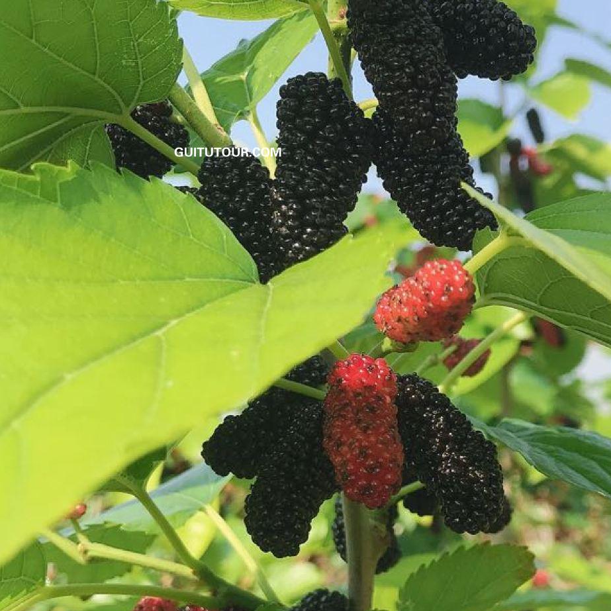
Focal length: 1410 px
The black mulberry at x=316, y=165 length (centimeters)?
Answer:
About 3.3 cm.
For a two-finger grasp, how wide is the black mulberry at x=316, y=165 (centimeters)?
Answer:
About 1.6 cm.
